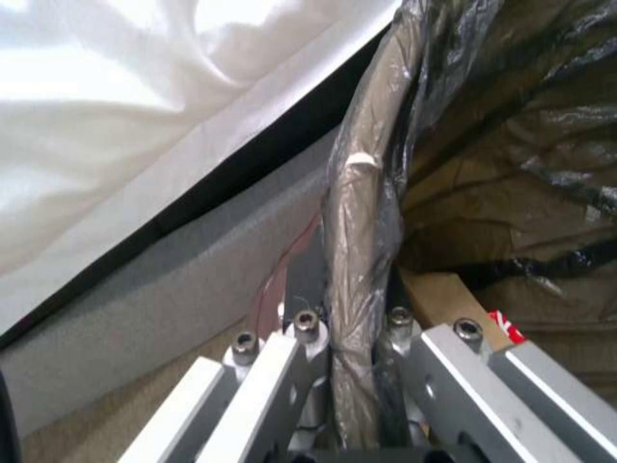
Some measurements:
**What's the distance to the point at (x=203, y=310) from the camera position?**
48.0 cm

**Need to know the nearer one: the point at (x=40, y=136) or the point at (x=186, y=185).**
the point at (x=40, y=136)

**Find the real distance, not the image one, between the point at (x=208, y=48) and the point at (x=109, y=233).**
16.5 cm

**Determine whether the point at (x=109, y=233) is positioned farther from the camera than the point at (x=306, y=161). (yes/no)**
no

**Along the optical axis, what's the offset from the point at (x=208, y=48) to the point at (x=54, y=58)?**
-5.5 cm

